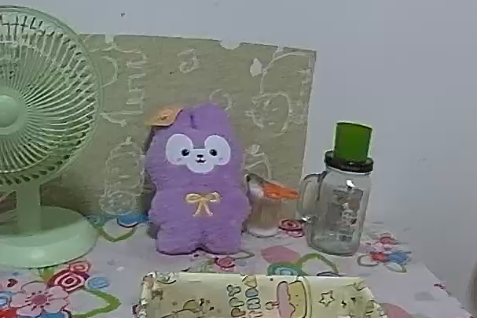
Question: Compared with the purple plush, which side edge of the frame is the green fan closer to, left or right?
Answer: left

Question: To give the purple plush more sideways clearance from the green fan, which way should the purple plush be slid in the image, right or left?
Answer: right

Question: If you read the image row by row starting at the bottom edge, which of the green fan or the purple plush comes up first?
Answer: the purple plush

